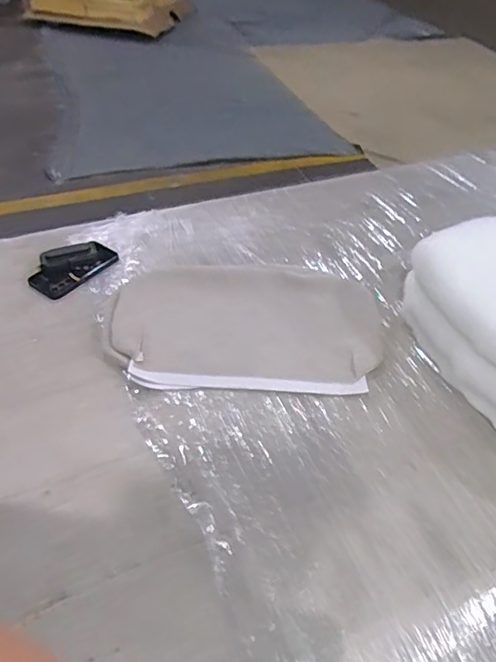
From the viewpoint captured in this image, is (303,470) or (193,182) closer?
(303,470)

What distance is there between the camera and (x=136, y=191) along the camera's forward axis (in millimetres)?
2704

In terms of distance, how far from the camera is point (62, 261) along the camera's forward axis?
97.9 centimetres

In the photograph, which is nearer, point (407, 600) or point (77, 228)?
point (407, 600)

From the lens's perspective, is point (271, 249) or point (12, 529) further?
point (271, 249)

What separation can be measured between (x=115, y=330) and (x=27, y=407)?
0.586 feet

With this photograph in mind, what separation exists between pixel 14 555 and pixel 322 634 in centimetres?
37.6

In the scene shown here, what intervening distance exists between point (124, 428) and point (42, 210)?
85.35 inches

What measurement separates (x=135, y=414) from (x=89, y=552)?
0.206 meters

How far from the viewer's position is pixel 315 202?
121.9 cm

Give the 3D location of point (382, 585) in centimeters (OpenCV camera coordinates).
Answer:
(16.2, 30.7, 62.7)

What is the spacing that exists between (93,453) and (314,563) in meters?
0.330

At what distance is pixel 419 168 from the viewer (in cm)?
135.8

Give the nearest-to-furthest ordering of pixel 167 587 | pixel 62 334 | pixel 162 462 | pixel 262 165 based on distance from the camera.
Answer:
pixel 167 587 < pixel 162 462 < pixel 62 334 < pixel 262 165

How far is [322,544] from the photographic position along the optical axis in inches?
25.95

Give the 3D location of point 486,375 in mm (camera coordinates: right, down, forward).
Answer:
(343, 64, 748)

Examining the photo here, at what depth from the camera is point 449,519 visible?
0.690 m

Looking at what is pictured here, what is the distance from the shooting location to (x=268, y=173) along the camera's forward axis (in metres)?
2.810

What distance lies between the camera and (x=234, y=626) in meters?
0.591

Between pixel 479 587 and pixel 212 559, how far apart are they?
32.3 cm

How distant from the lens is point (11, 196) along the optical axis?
8.399ft

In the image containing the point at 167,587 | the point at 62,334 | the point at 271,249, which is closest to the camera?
the point at 167,587

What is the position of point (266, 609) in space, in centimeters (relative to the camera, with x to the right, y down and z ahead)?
(2.2, 32.3, 60.3)
